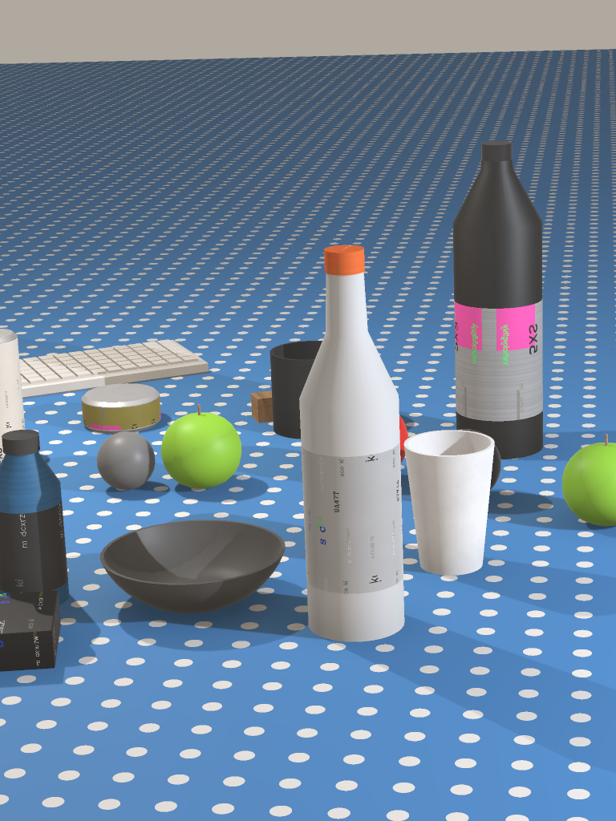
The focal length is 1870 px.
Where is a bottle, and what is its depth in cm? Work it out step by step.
Pixel: (499, 309)
Edges: (454, 300), (542, 299)
Apparent size = √((542 - 454)² + (300 - 299)²) = 88 px
True size ≈ 8.6 cm
Depth = focal length × true size / apparent size = 1870 × 8.6 / 88 = 182.8 cm
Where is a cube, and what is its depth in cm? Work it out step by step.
Pixel: (261, 406)
Edges: (261, 392), (262, 421)
Apparent size = √((262 - 261)² + (421 - 392)²) = 29 px
True size ≈ 3.2 cm
Depth = focal length × true size / apparent size = 1870 × 3.2 / 29 = 206.3 cm
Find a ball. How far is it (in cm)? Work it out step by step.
Pixel: (126, 460)
Edges: (125, 431), (125, 489)
Apparent size = 489 - 431 = 58 px
True size ≈ 5.6 cm
Depth = focal length × true size / apparent size = 1870 × 5.6 / 58 = 180.6 cm
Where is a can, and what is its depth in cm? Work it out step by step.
Pixel: (121, 408)
Edges: (83, 411), (159, 405)
Apparent size = √((159 - 83)² + (411 - 405)²) = 76 px
True size ≈ 8.3 cm
Depth = focal length × true size / apparent size = 1870 × 8.3 / 76 = 204.2 cm
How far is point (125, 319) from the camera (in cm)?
253.4
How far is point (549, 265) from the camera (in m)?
2.77
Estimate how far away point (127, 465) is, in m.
1.79
